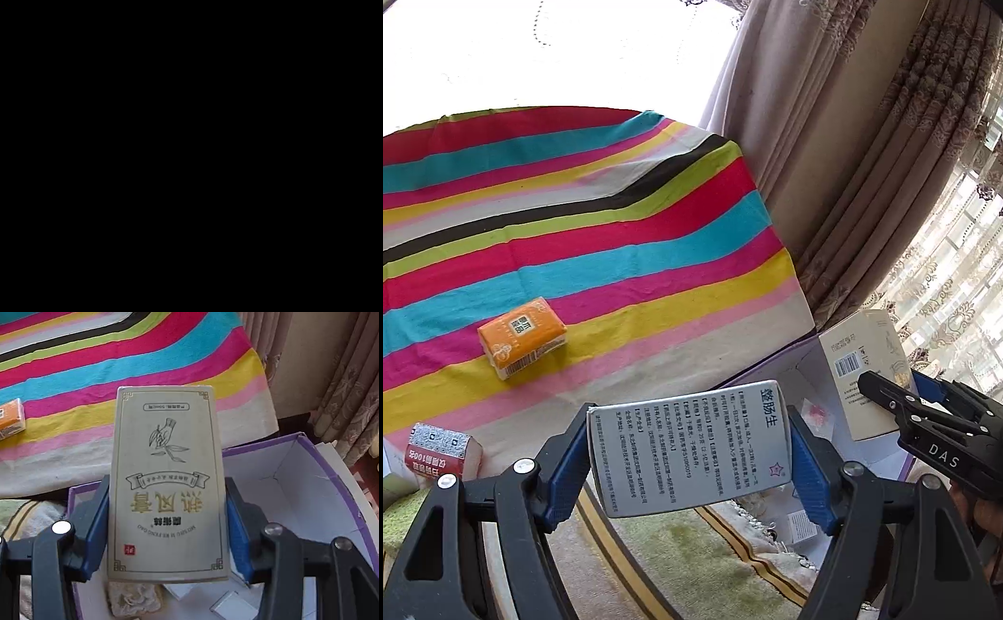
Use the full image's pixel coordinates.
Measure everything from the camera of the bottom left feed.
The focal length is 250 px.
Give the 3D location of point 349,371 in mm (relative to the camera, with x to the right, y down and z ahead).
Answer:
(603, -308, 719)

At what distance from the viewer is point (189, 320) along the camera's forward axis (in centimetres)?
38.2

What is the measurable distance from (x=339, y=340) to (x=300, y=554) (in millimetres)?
967

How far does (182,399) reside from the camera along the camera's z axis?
11.8cm

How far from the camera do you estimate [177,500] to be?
10.3cm

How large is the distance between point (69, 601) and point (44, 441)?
283 mm

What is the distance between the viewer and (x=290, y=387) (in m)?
0.86

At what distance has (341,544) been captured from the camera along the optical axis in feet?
0.24

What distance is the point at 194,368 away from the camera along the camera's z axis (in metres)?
0.37

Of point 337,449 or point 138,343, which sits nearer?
point 138,343

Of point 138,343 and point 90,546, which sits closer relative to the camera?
point 90,546

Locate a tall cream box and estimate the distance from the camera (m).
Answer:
(167, 484), 0.105 m

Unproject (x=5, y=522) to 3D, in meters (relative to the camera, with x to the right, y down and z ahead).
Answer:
(-0.172, 0.065, 0.184)

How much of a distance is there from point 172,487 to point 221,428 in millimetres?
217

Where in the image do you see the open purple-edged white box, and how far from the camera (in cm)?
(297, 472), 33.2 cm

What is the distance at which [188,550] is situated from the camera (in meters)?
0.10

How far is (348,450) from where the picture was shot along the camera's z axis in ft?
2.86

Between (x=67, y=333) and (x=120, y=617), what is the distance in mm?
551

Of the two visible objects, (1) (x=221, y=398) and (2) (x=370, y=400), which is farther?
(2) (x=370, y=400)
